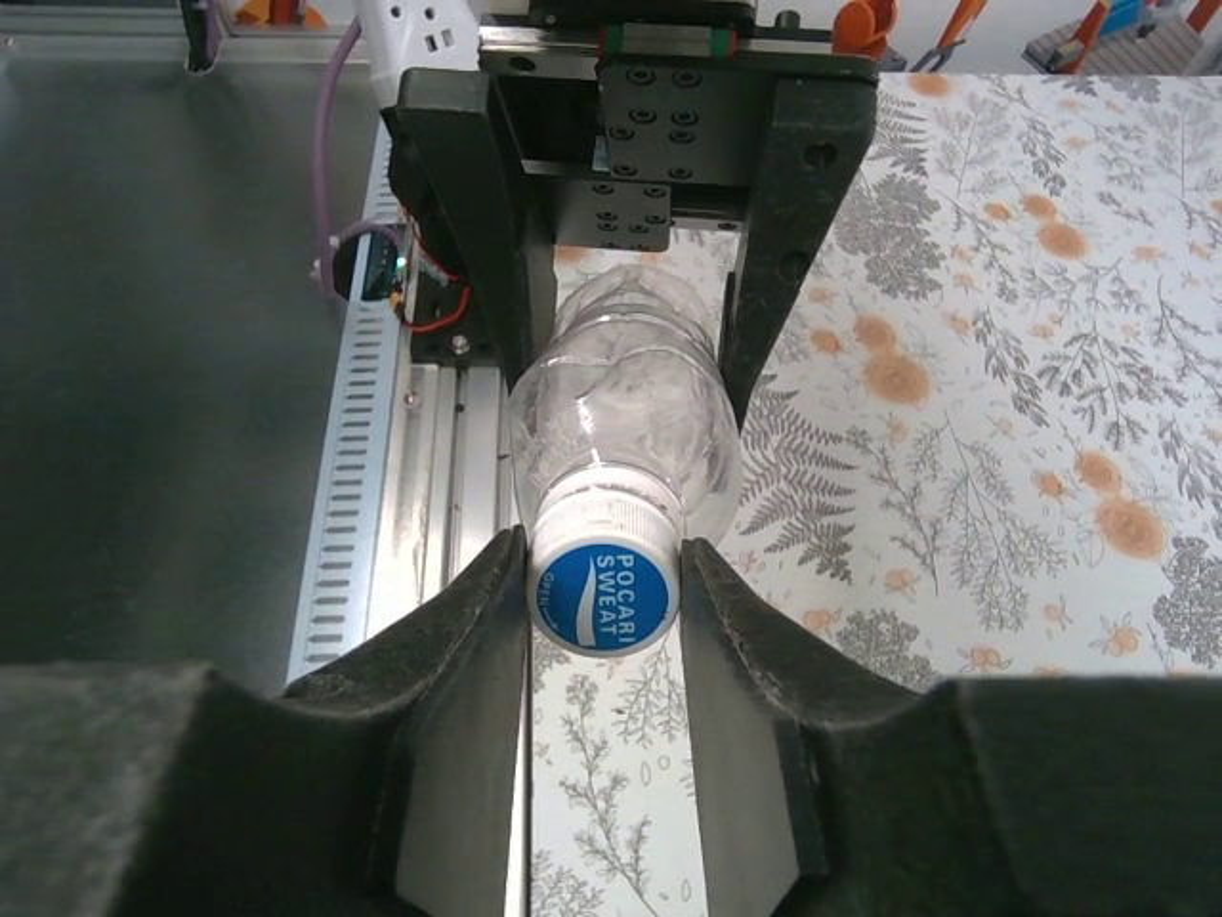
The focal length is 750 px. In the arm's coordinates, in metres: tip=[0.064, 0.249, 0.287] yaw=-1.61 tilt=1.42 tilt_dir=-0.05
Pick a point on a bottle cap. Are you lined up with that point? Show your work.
Bottle cap: at (602, 575)
Spot straight below the gripper: (606, 552)
Gap right in the picture ≈ -0.001 m
Gap up in the picture ≈ -0.008 m
Picture right, in the arm's axes = (cos(yaw), sin(yaw)) = (cos(-1.61), sin(-1.61)) = (-0.039, -0.999)
Picture up, in the arm's axes = (-sin(yaw), cos(yaw)) = (0.999, -0.039)
Move = gap right × picture right + gap up × picture up = -0.001 × (-0.039, -0.999) + (-0.008) × (0.999, -0.039) = (-0.008, 0.001) m
New position = tip + move = (0.064, 0.249) + (-0.008, 0.001) = (0.056, 0.250) m
Distance to move = √((-0.008)² + 0.001²) = 0.008 m
Lined up (within 0.02 m)? 0.008 < 0.02, so yes
